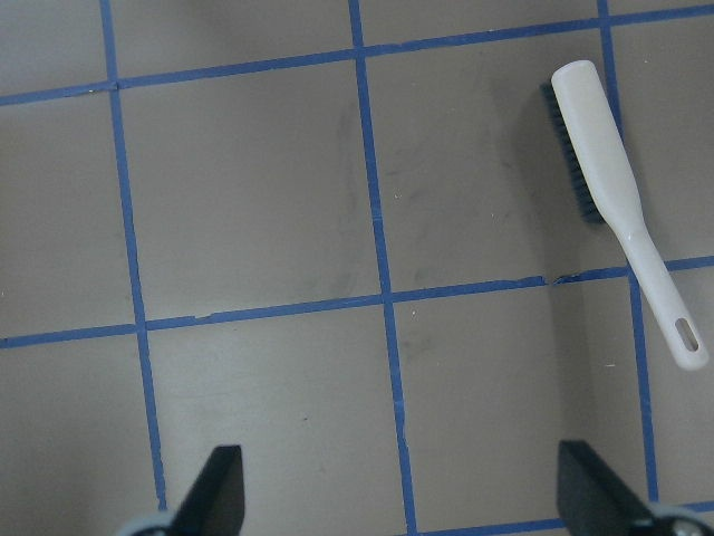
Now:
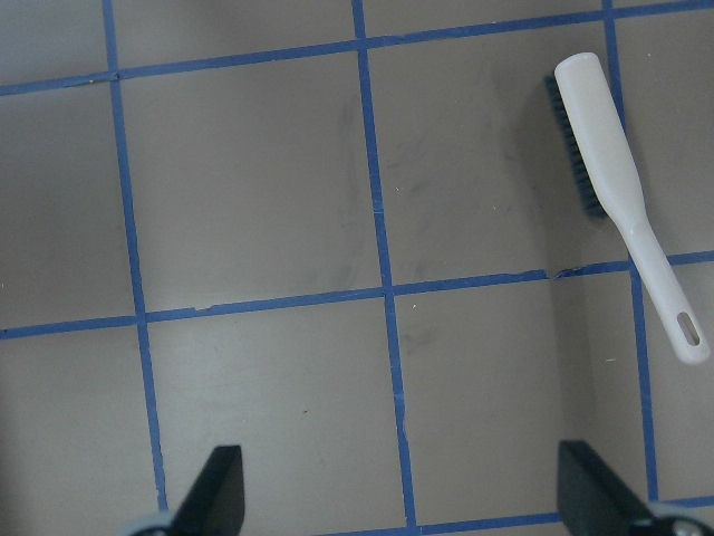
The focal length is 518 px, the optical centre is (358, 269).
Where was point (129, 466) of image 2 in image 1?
[130, 474]
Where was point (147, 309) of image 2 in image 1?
[147, 318]
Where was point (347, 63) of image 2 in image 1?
[345, 71]
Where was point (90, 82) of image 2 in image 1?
[90, 91]
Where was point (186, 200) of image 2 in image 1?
[186, 208]
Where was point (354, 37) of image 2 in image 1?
[352, 46]
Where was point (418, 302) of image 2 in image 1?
[418, 308]
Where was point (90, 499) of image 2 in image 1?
[91, 508]
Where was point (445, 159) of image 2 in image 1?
[443, 166]
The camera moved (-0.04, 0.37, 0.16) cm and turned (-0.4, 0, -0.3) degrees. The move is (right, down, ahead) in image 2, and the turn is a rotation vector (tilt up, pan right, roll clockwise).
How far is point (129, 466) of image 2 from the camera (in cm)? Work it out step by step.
Same point in image 1: (130, 474)
Lens distortion: small
Corrected for the turn = (130, 474) rotated by (0.4, 0, 0.3) degrees = (130, 469)
Shift in y = 469 - 466 = 3 px, too small to triangulate
Estimated depth ≈ 51.8 cm
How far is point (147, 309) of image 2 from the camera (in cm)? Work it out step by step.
Same point in image 1: (147, 318)
Lens distortion: small
Corrected for the turn = (147, 318) rotated by (0.4, 0, 0.3) degrees = (147, 313)
Shift in y = 313 - 309 = 4 px, too small to triangulate
Estimated depth ≈ 51.1 cm
